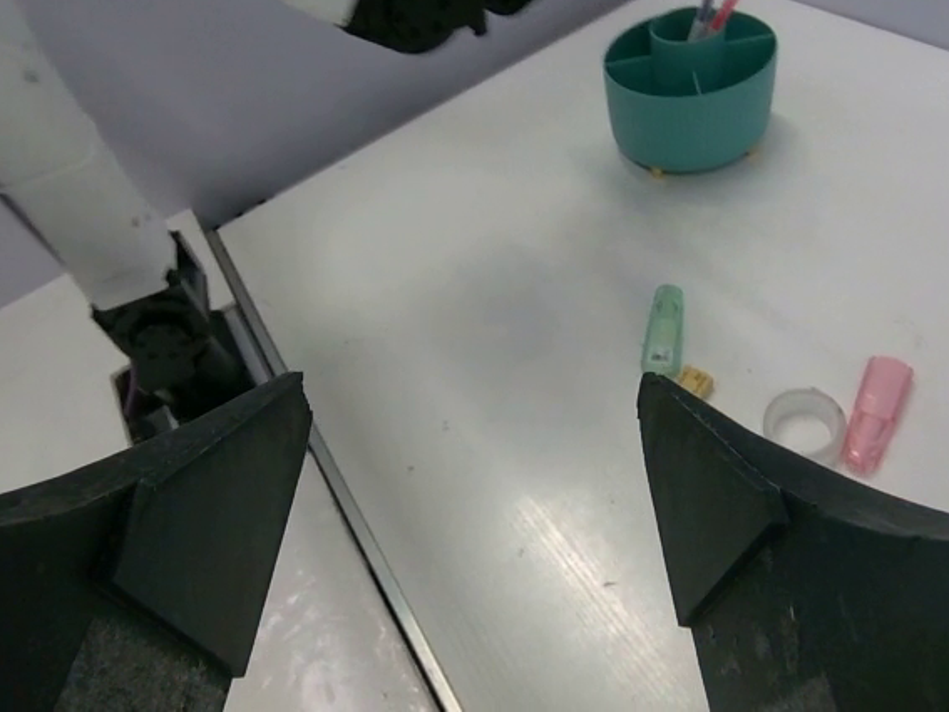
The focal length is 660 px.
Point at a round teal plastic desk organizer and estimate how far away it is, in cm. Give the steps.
Location: (688, 101)
Opposite edges: (606, 89), (772, 89)
Span in the image = 772 − 606 = 166 px
Physical span ≈ 14.0 cm
Distance from the camera = focal length × physical span ÷ span in the image = 660 × 14.0 ÷ 166 = 55.7 cm
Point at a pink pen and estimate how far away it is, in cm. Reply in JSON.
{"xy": [889, 377], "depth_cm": 42.4}
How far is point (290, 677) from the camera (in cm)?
39.6
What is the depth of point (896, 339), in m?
0.45
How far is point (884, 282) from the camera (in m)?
0.48
